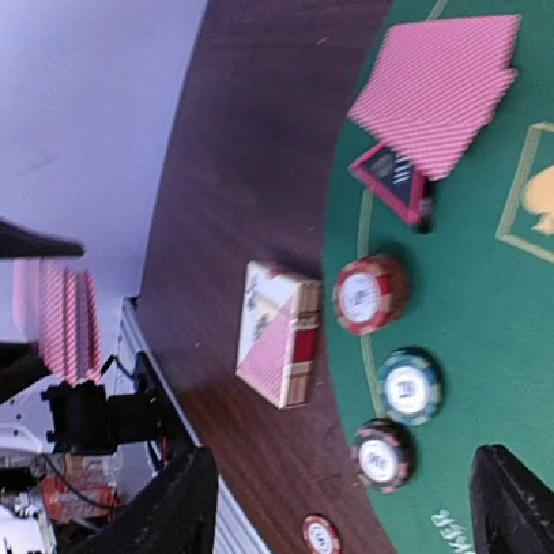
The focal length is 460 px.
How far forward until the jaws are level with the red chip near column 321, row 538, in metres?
0.107 metres.
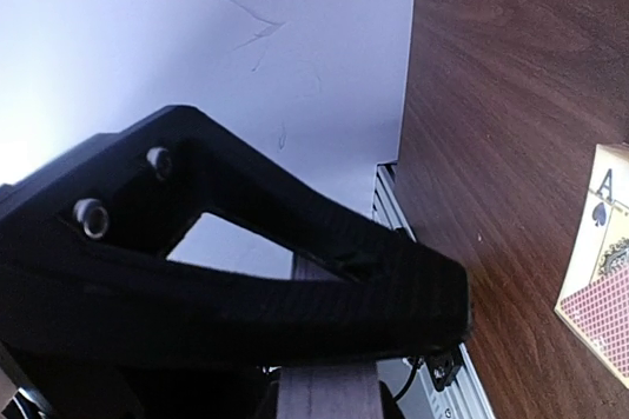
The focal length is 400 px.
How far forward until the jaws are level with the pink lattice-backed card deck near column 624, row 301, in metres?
0.038 metres.
